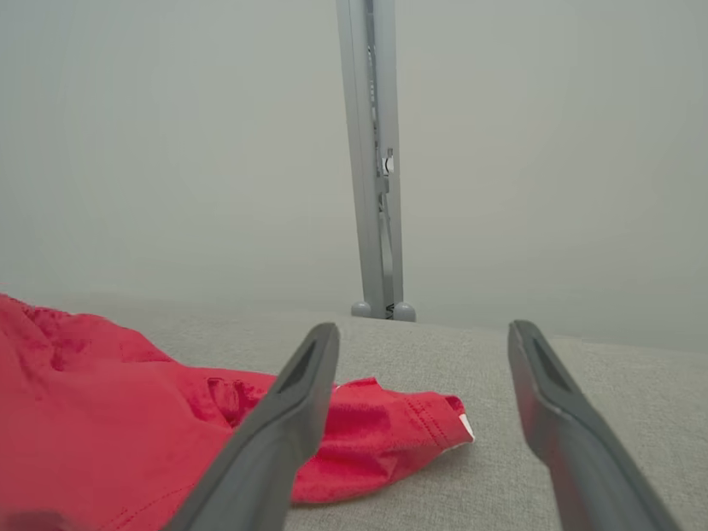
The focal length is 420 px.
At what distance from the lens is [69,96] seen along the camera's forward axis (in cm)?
79.6

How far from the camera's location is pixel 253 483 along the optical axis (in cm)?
6.4

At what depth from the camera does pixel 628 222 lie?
53.4cm

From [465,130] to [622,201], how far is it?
0.234m

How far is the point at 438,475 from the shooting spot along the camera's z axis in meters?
0.228

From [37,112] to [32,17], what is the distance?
155 mm

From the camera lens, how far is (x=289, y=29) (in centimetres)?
61.4

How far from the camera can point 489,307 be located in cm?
66.4

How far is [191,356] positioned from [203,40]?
50.2 cm

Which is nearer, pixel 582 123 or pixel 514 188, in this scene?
pixel 582 123

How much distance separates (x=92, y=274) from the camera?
961 mm

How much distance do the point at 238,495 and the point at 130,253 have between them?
0.935m

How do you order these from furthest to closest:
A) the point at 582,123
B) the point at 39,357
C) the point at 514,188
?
the point at 514,188 → the point at 582,123 → the point at 39,357

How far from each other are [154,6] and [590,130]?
25.20 inches

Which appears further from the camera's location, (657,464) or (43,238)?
(43,238)

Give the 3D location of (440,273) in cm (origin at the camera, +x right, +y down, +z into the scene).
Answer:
(14.0, 1.3, 67.7)

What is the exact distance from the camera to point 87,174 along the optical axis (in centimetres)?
85.3

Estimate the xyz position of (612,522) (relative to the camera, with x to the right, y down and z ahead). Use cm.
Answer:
(3.5, 3.5, 5.1)

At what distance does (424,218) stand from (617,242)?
0.281 meters

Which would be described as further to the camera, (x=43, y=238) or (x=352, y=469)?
(x=43, y=238)

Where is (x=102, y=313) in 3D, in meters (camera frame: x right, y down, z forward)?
(-0.272, 0.054, 0.497)

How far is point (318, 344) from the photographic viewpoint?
9.5cm

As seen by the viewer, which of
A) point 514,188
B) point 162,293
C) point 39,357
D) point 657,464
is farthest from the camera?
point 162,293
